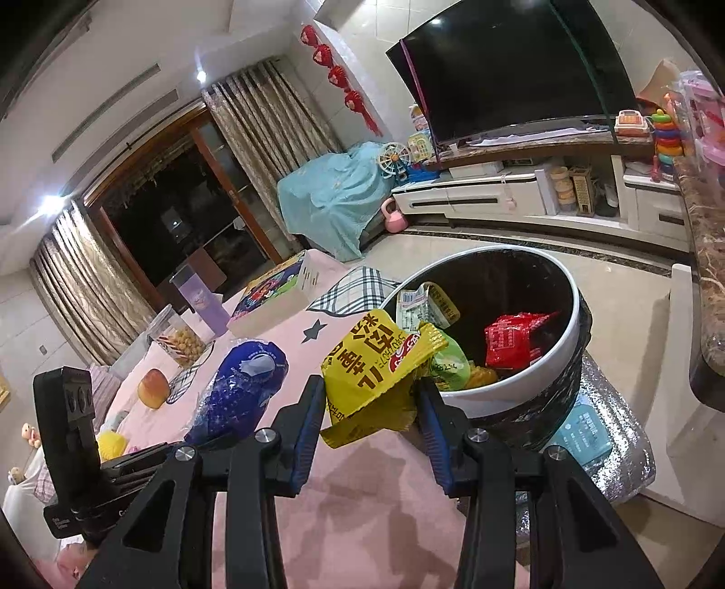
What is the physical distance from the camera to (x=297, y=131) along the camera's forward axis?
235.5 centimetres

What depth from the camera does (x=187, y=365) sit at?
586mm

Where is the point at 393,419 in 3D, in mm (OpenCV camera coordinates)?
(12, 50, 120)

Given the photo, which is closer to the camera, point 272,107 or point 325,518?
point 325,518

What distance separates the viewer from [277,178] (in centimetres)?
243.5

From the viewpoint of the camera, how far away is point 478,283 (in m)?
0.31

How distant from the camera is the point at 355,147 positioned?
2.21 meters

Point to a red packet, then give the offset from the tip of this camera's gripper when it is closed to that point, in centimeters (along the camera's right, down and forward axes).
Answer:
(512,340), offset (13.1, -0.9, 10.1)

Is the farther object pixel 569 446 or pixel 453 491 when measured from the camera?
pixel 569 446

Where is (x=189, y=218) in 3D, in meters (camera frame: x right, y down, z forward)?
(-2.309, -1.199, 2.925)

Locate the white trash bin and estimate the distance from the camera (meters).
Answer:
[535,381], 0.151 meters

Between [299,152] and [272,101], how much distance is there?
26.37 inches

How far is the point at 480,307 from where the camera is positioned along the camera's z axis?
1.065ft

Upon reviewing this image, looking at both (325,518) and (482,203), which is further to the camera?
(482,203)

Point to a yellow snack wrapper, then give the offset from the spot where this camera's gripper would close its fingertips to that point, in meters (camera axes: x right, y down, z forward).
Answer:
(372, 363), offset (0.001, -0.015, -0.015)

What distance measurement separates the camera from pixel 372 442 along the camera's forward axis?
0.675ft

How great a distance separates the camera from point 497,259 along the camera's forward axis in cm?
28.6

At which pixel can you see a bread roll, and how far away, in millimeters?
[154,388], 484 millimeters

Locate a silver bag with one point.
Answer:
[607, 435]

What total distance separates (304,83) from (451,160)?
2162 mm

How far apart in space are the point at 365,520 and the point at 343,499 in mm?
27

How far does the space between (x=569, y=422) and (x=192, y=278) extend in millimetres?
791
